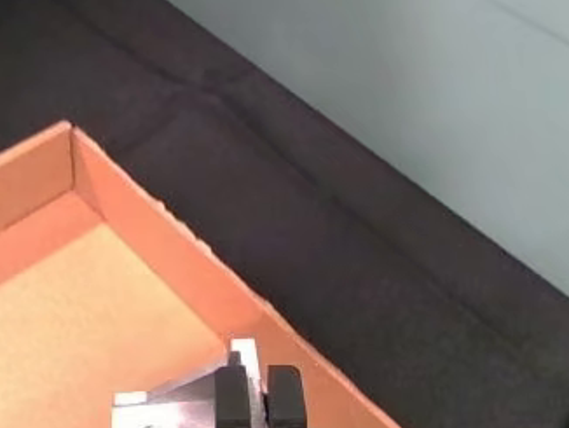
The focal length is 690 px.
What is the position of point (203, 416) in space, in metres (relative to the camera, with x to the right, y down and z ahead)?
(-0.020, 0.049, 0.173)

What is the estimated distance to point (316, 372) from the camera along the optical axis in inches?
9.63

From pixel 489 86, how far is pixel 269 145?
31.8 centimetres

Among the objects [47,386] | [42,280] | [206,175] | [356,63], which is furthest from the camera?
[356,63]

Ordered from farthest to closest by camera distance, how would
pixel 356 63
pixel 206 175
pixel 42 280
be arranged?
1. pixel 356 63
2. pixel 206 175
3. pixel 42 280

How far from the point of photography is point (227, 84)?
36.1 cm

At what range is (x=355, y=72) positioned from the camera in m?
0.684

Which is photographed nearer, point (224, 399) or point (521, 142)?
point (224, 399)

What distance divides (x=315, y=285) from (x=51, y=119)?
0.490 ft

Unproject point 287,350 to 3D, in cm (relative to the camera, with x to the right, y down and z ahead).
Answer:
(0.0, 4.7, 25.0)

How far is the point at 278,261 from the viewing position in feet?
1.007

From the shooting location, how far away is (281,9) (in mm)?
701

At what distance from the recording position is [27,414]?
0.802ft

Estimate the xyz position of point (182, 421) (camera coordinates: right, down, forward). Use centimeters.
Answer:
(-2.5, 5.1, 17.4)

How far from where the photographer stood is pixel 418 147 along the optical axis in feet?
2.262

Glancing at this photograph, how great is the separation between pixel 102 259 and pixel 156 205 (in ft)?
0.138

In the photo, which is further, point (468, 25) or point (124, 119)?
point (468, 25)

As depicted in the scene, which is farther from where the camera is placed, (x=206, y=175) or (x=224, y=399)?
(x=206, y=175)

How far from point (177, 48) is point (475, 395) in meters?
0.227

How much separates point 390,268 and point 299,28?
17.32 inches

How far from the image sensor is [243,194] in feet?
1.061

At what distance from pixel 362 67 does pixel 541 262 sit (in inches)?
9.71

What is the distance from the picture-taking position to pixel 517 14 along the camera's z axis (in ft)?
1.772
